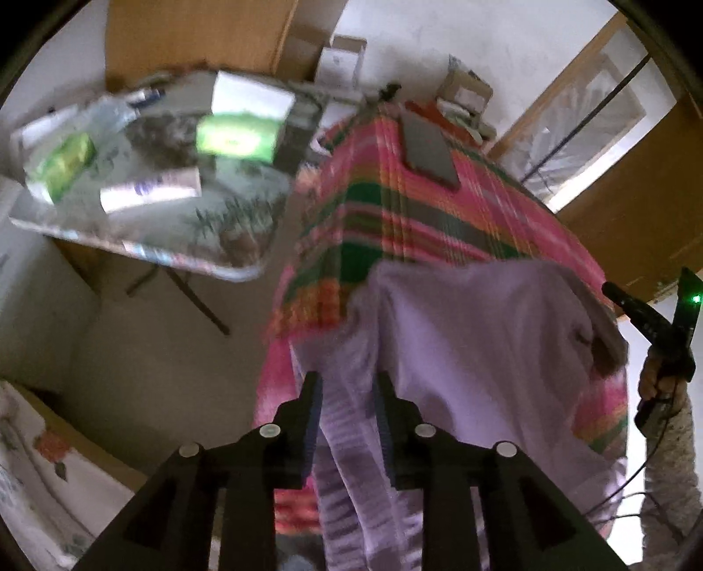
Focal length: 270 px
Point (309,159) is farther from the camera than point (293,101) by one hundred twenty-three millimetres.
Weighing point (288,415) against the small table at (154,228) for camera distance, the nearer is point (288,415).
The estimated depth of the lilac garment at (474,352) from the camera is one hundred seventy-nine millimetres.
